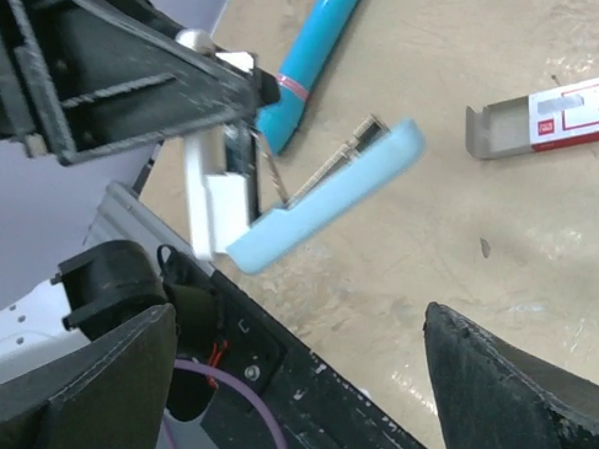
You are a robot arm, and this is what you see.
The forward distance from the fingertips along the gripper's axis to the blue pen at x=326, y=30 is 392 millimeters.
For the fingers to line up with the blue pen at x=326, y=30, the hand should shift 25 millimeters to the right.
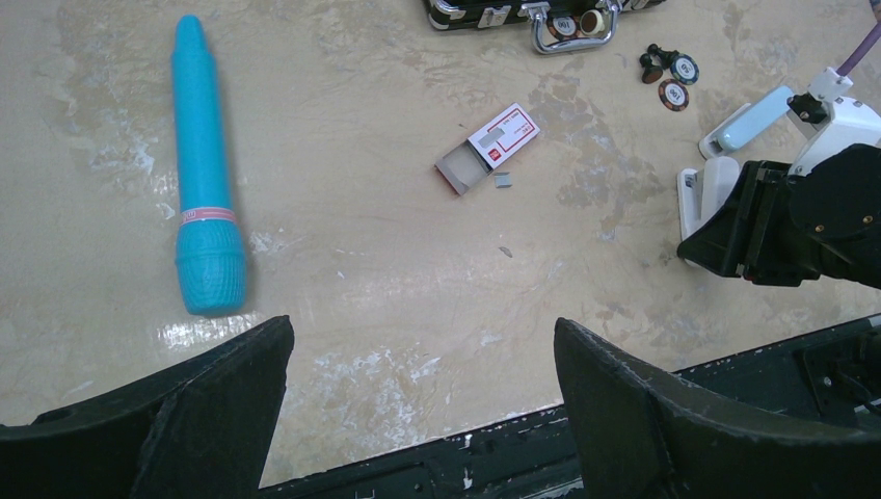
The forward distance from the fingertips along the gripper's axis to the opened staple box at x=487, y=149 is 258 millimeters.
For the fingers to line up with the blue pen-like cylinder at x=206, y=177, the hand should shift 162 millimeters to the left.
